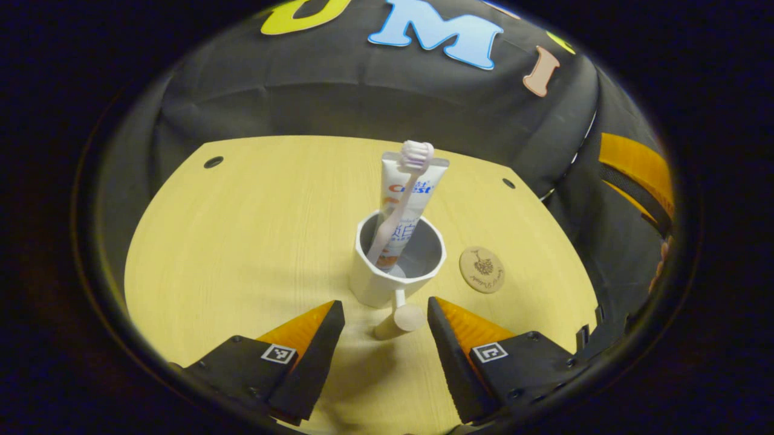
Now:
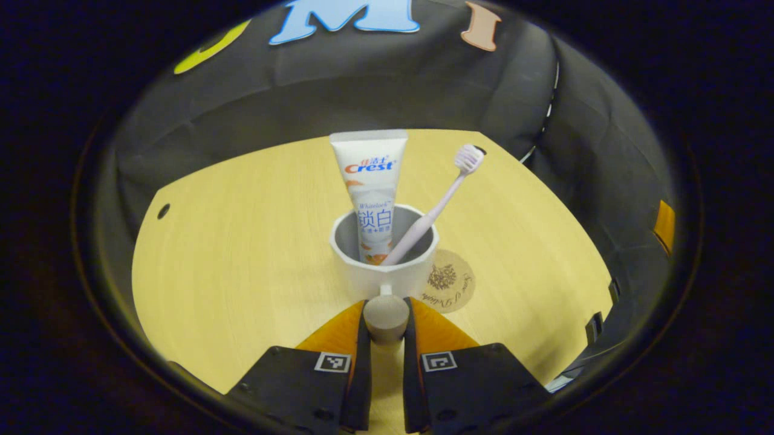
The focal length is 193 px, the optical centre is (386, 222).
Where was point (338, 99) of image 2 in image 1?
[412, 113]
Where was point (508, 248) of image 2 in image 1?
[527, 259]
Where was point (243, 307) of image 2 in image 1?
[316, 268]
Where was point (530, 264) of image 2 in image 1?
[540, 275]
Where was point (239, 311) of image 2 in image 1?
[309, 272]
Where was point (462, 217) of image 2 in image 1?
[497, 230]
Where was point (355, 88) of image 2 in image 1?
[428, 108]
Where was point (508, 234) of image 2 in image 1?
[526, 250]
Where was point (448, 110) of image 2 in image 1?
[492, 144]
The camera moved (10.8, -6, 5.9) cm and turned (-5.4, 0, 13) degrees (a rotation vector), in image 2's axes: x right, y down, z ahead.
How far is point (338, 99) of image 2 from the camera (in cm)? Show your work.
Same point in image 1: (412, 113)
Lens distortion: too large to triangulate
Depth ≈ 39.0 cm
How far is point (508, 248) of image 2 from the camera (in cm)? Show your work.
Same point in image 1: (527, 259)
Lens distortion: too large to triangulate
Depth ≈ 28.4 cm
